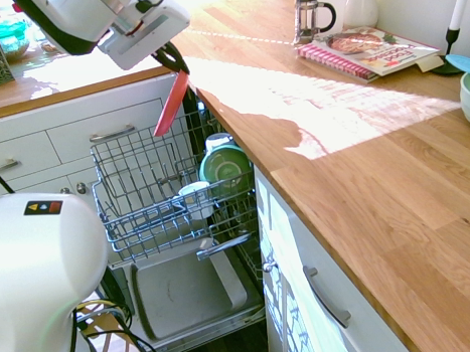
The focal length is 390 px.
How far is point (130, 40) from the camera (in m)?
0.839
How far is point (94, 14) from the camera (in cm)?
65.7
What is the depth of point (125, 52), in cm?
86.0
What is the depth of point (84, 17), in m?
0.652
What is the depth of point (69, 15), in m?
0.641
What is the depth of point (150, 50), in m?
0.859
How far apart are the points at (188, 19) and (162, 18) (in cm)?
5.3
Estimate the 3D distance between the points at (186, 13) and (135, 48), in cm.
13.6
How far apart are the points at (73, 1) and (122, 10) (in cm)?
8.0
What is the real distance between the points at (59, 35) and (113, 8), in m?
0.102
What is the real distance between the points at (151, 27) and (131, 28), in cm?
4.7
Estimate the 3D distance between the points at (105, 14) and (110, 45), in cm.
18.3
